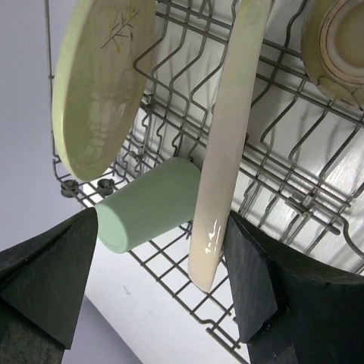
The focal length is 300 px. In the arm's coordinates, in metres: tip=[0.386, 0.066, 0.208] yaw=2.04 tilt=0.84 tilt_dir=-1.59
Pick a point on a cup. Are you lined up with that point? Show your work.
Cup: at (148, 203)
Spot straight below the gripper: (315, 124)
Gap right in the picture ~ -0.118 m
Gap up in the picture ~ -0.094 m
Picture right, in the arm's axes = (cos(yaw), sin(yaw)) = (cos(2.04), sin(2.04)) = (-0.452, 0.892)
Picture up, in the arm's axes = (-sin(yaw), cos(yaw)) = (-0.892, -0.452)
Move = gap right * picture right + gap up * picture up = -0.118 * (-0.452, 0.892) + (-0.094) * (-0.892, -0.452) = (0.137, -0.063) m
New position = tip + move = (0.386, 0.066) + (0.137, -0.063) = (0.523, 0.003) m
Distance to move = sqrt(0.137**2 + (-0.063)**2) = 0.151 m
Lined up (within 0.02 m)? 0.151 >= 0.02, so no
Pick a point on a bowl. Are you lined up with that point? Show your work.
Bowl: at (356, 49)
Spot straight below the gripper: (315, 124)
Gap right in the picture ~ 0.034 m
Gap up in the picture ~ 0.069 m
Picture right, in the arm's axes = (cos(yaw), sin(yaw)) = (cos(2.04), sin(2.04)) = (-0.452, 0.892)
Picture up, in the arm's axes = (-sin(yaw), cos(yaw)) = (-0.892, -0.452)
Move = gap right * picture right + gap up * picture up = 0.034 * (-0.452, 0.892) + 0.069 * (-0.892, -0.452) = (-0.077, -0.001) m
New position = tip + move = (0.386, 0.066) + (-0.077, -0.001) = (0.309, 0.065) m
Distance to move = sqrt((-0.077)**2 + (-0.001)**2) = 0.077 m
Lined up (within 0.02 m)? 0.077 >= 0.02, so no
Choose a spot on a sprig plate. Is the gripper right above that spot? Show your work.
Sprig plate: at (99, 83)
Spot straight below the gripper: (315, 124)
Gap right in the picture ~ -0.149 m
Gap up in the picture ~ 0.033 m
Picture right, in the arm's axes = (cos(yaw), sin(yaw)) = (cos(2.04), sin(2.04)) = (-0.452, 0.892)
Picture up, in the arm's axes = (-sin(yaw), cos(yaw)) = (-0.892, -0.452)
Move = gap right * picture right + gap up * picture up = -0.149 * (-0.452, 0.892) + 0.033 * (-0.892, -0.452) = (0.038, -0.148) m
New position = tip + move = (0.386, 0.066) + (0.038, -0.148) = (0.424, -0.082) m
Distance to move = sqrt(0.038**2 + (-0.148)**2) = 0.153 m
Lined up (within 0.02 m)? 0.153 >= 0.02, so no
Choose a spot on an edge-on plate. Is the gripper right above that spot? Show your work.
Edge-on plate: at (227, 152)
Spot straight below the gripper: (315, 124)
Gap right in the picture ~ 0.025 m (as if seen from straight overhead; perspective puts the point's pixel left of the landing spot)
Gap up in the picture ~ 0.038 m (as if seen from straight overhead; perspective puts the point's pixel below the landing spot)
Picture right, in the arm's axes = (cos(yaw), sin(yaw)) = (cos(2.04), sin(2.04)) = (-0.452, 0.892)
Picture up, in the arm's axes = (-sin(yaw), cos(yaw)) = (-0.892, -0.452)
Move = gap right * picture right + gap up * picture up = 0.025 * (-0.452, 0.892) + 0.038 * (-0.892, -0.452) = (-0.045, 0.005) m
New position = tip + move = (0.386, 0.066) + (-0.045, 0.005) = (0.341, 0.071) m
Distance to move = sqrt((-0.045)**2 + 0.005**2) = 0.045 m
Lined up (within 0.02 m)? 0.045 >= 0.02, so no
